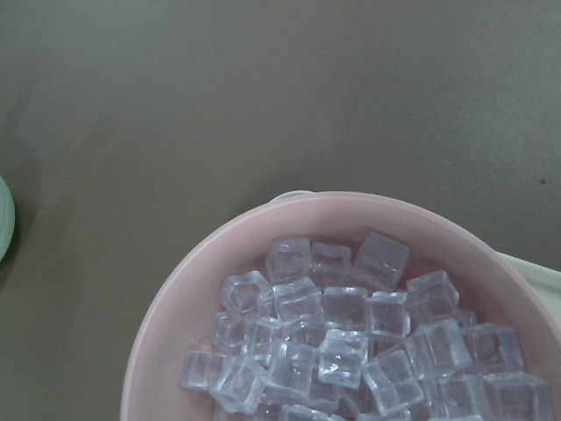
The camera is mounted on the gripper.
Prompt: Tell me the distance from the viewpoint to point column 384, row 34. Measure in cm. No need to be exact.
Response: Depth: 32 centimetres.

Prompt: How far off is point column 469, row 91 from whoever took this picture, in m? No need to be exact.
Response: 0.29 metres, roughly.

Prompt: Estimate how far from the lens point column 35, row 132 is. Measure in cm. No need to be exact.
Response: About 39 centimetres from the camera.

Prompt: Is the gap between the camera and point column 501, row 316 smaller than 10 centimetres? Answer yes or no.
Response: no

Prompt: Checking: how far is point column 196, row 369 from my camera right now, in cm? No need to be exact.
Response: It's about 22 centimetres away.

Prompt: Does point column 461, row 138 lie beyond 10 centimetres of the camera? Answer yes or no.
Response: yes

